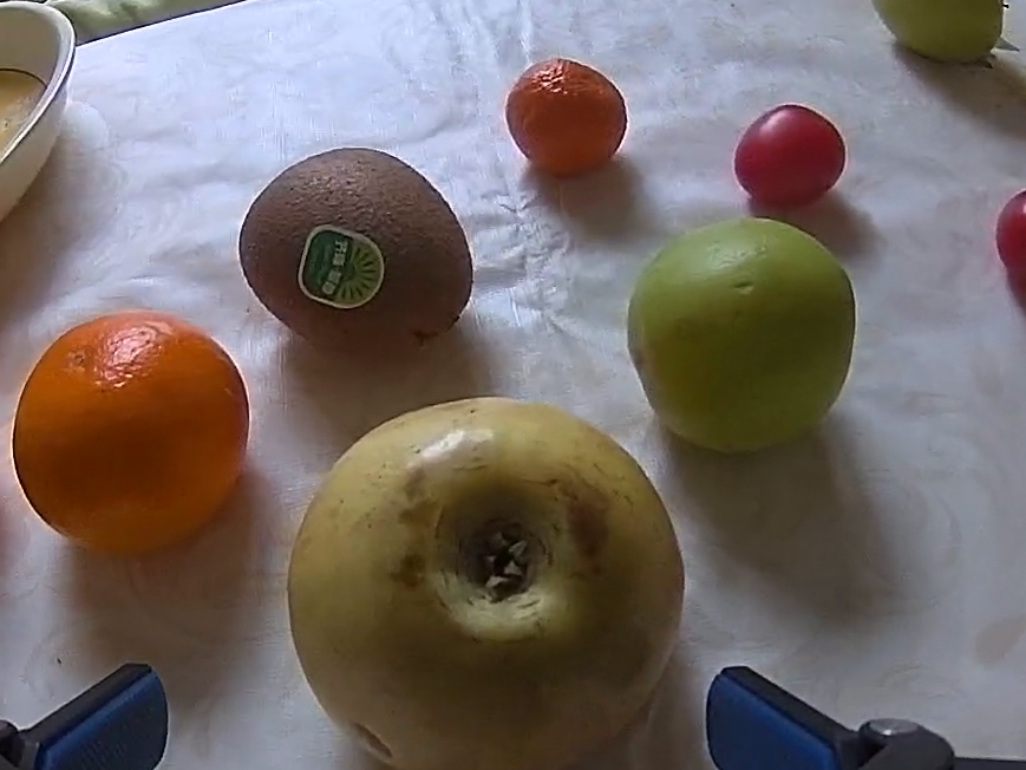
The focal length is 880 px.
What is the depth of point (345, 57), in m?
0.304
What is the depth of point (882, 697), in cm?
16.2
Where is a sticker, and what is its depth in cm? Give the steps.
Location: (344, 271)
Edges: (333, 307), (351, 230)
Size in pixels = sqrt((351 - 333)^2 + (307 - 230)^2) = 79 px
Real size: about 1.8 cm
Depth = focal length * real size / size in pixels = 880 * 1.8 / 79 = 20.1 cm
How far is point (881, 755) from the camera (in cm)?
8.0
